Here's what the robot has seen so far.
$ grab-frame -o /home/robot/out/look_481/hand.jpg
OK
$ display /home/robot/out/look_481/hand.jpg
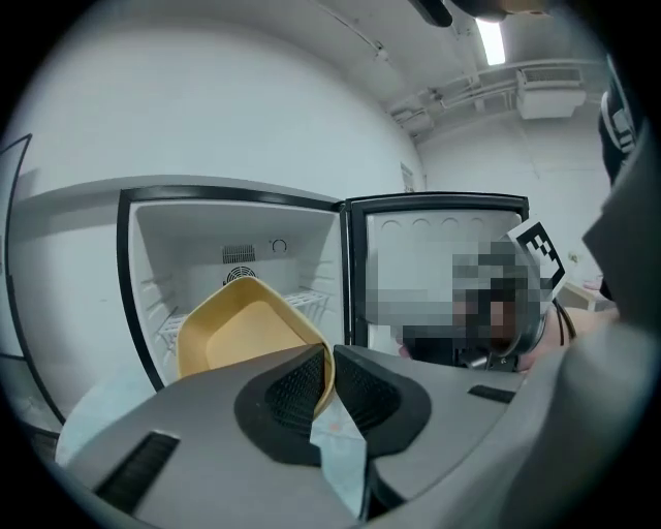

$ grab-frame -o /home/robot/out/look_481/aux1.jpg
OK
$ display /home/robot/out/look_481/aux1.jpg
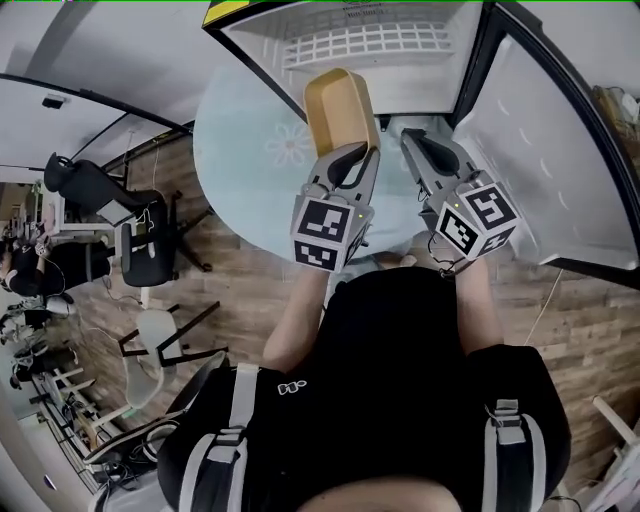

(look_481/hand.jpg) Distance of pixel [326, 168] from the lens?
35.9 in
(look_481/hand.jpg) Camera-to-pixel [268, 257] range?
17.5 in
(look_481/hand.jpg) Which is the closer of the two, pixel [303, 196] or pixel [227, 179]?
pixel [303, 196]
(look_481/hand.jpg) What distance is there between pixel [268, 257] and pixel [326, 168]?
30.6 in
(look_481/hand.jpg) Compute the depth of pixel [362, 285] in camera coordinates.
12.4 in
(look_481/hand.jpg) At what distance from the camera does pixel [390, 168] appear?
57.7 in
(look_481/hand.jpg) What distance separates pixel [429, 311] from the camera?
11.0 in
